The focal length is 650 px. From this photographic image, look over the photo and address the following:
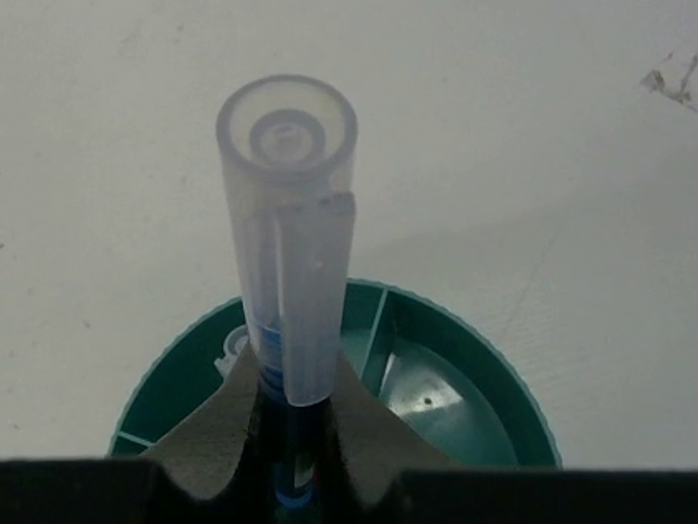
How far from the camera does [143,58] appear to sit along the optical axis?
378 mm

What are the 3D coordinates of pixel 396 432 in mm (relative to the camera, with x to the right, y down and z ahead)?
(7, 25, 95)

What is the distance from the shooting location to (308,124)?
0.08 m

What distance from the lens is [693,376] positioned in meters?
0.29

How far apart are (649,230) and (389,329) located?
5.91 inches

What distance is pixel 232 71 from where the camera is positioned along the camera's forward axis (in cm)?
36.8

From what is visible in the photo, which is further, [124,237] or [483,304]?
[124,237]

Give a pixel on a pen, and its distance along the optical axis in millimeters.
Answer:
[290,235], 84 millimeters

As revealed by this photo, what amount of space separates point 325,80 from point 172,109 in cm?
8.8

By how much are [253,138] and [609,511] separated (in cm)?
5.8

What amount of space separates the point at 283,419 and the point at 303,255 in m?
0.04

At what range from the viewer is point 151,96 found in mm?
369

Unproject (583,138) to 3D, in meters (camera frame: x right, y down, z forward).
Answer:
(0.116, -0.062, 0.333)

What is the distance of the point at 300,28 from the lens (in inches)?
14.64

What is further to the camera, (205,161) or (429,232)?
(205,161)

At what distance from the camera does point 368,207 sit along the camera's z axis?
33.3 centimetres

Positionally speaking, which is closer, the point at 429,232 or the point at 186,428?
the point at 186,428

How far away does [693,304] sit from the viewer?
30.1 cm
